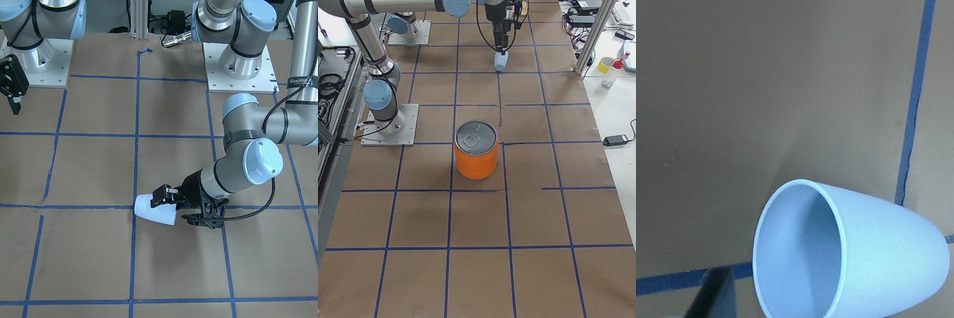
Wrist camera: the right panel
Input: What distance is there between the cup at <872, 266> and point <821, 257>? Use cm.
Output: Estimated: 6.5 cm.
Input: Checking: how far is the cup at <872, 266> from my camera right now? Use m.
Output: Approximately 0.170 m.
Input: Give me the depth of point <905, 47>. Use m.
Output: I'd estimate 0.239 m.
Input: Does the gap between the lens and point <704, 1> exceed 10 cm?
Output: Yep.
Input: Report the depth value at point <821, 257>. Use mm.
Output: The camera is 232 mm from point <821, 257>.
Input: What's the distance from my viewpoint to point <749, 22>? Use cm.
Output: I'd say 19.3 cm.
